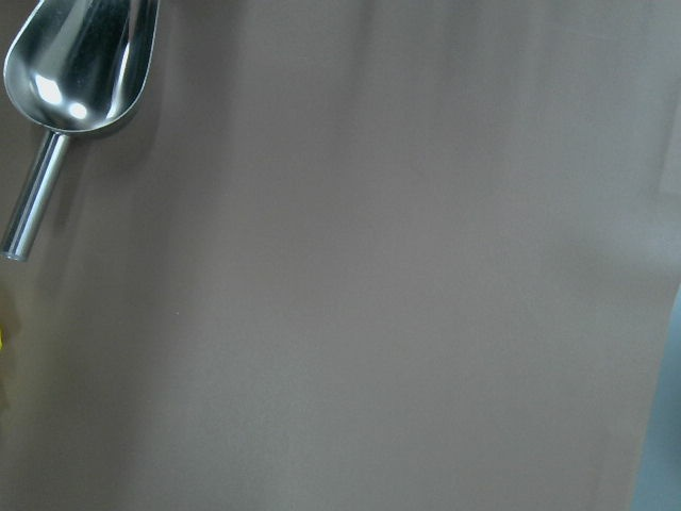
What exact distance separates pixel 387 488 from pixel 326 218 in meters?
0.235

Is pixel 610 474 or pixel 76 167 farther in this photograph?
pixel 610 474

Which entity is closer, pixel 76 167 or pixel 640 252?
pixel 76 167

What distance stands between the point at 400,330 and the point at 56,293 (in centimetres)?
28.1

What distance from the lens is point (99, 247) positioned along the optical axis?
1.299 feet

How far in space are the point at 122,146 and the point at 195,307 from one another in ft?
0.463

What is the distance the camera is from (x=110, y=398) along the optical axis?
1.322 ft

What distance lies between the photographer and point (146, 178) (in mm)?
395

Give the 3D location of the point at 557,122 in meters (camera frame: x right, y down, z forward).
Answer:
(0.180, -0.109, 0.411)

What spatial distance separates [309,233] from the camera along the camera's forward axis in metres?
0.405

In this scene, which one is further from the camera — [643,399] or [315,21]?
[643,399]

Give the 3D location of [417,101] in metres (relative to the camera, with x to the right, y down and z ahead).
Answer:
(0.062, -0.125, 0.403)

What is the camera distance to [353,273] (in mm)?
408

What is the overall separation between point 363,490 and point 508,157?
30.7 centimetres

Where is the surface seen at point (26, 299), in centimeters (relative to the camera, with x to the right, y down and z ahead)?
(-25.4, 3.7, 39.5)

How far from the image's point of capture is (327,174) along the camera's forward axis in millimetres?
403

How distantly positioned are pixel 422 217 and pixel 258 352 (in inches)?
6.96

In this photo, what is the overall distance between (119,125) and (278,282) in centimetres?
17.0

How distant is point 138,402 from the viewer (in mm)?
404

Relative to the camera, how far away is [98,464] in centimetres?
40.5

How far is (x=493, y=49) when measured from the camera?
404 millimetres
